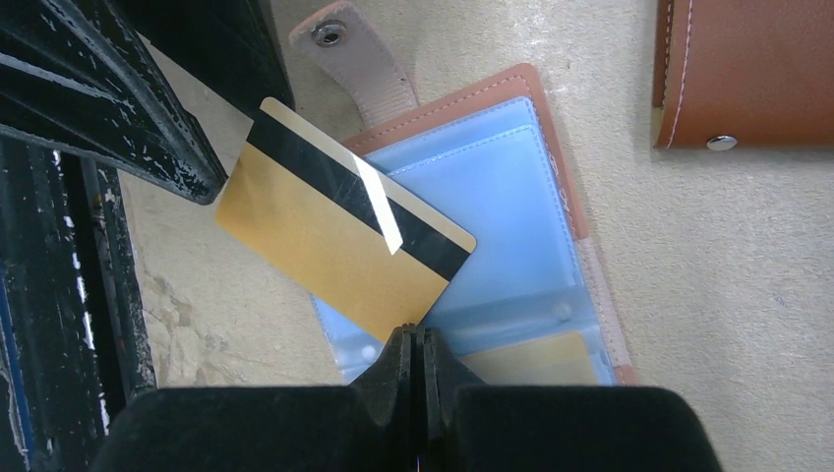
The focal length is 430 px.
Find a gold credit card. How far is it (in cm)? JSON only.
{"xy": [372, 250], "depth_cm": 14.7}
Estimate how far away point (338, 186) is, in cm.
14.4
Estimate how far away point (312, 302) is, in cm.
17.5
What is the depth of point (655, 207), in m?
0.132
